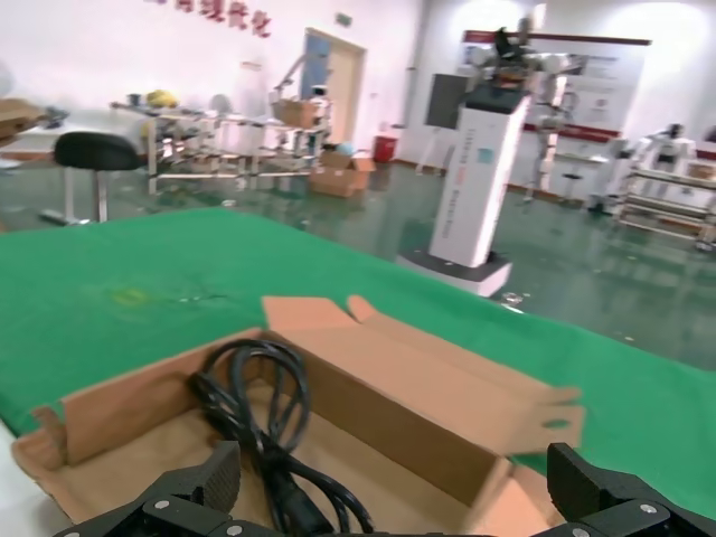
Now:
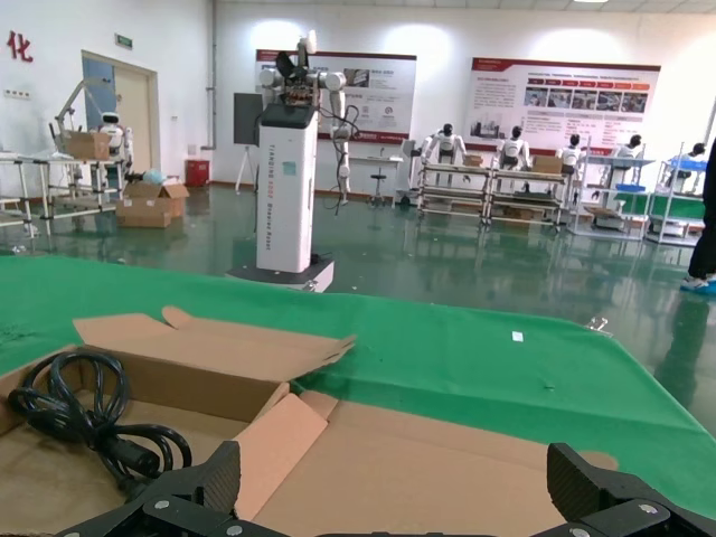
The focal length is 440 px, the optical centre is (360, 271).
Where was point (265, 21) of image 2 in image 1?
[477, 1]
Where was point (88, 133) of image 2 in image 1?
[299, 103]
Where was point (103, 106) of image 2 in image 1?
[315, 79]
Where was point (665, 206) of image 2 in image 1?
out of view
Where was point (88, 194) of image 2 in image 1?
[290, 157]
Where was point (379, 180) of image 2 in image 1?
[572, 180]
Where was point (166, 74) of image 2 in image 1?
[374, 52]
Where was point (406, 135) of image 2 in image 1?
[616, 134]
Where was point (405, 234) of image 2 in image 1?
[591, 245]
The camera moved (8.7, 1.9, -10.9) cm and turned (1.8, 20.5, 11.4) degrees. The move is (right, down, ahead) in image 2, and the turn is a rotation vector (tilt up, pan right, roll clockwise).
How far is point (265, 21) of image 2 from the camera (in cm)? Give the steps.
Same point in image 1: (477, 1)
Lens distortion: small
Without the rotation = (477, 1) rotated by (-1.8, -20.5, -11.4) degrees = (264, 20)
Parallax in x = 264 - 265 = -1 px, too small to triangulate
Depth by eye ≈ 663.9 cm
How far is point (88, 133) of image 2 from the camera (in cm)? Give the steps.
Same point in image 1: (299, 103)
Lens distortion: small
Without the rotation = (299, 103) rotated by (-1.8, -20.5, -11.4) degrees = (88, 131)
Parallax in y = 131 - 133 = -2 px, too small to triangulate
Depth by eye ≈ 449.7 cm
